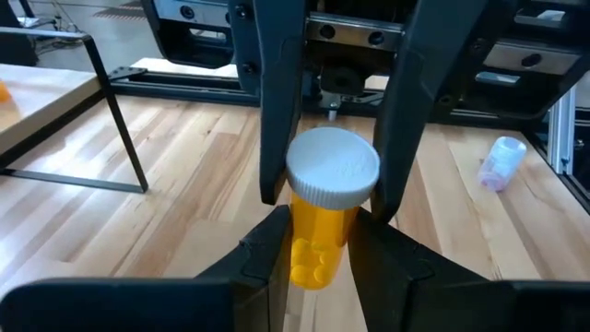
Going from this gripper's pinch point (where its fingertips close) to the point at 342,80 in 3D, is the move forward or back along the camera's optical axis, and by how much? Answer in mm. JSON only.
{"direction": "forward", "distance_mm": 26}

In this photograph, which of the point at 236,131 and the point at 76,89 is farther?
the point at 236,131

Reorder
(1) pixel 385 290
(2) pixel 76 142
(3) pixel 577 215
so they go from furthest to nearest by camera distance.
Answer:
(2) pixel 76 142, (3) pixel 577 215, (1) pixel 385 290

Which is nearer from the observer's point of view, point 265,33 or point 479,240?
point 265,33

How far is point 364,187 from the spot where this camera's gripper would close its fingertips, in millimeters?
36

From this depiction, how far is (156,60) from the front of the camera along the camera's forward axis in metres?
0.67

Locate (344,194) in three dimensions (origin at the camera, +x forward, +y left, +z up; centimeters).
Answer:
(7.6, -1.2, -0.7)

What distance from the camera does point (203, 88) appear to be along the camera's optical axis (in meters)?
0.56

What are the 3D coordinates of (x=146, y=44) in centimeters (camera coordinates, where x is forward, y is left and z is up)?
(322.5, 164.2, 134.6)

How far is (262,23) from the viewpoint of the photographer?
9.3 centimetres

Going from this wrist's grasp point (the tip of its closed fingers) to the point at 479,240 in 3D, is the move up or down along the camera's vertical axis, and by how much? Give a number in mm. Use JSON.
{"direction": "down", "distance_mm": 57}

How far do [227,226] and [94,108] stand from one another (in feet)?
1.24

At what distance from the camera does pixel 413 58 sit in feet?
0.31

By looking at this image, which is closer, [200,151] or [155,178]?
[155,178]

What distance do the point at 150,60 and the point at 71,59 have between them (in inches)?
116.48

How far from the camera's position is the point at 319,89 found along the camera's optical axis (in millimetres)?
506

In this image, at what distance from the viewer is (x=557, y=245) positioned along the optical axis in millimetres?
311

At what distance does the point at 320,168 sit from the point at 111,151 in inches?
17.07

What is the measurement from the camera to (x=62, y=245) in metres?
0.30

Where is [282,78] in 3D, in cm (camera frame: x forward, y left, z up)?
(9.8, 0.5, 2.9)

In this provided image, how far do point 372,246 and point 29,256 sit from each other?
35.4 cm

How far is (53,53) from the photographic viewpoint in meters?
2.92

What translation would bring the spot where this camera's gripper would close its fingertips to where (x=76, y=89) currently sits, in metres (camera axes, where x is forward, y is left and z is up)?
(0.138, 0.194, 0.085)

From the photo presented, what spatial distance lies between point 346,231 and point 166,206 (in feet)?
0.98

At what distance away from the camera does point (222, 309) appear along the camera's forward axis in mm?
35

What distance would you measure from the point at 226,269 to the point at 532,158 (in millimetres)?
513

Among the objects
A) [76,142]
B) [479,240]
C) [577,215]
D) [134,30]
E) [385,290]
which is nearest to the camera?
[385,290]
